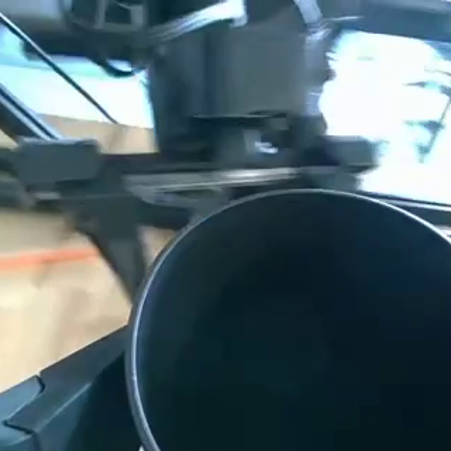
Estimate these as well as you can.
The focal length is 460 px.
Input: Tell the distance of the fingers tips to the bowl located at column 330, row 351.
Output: 2 centimetres.
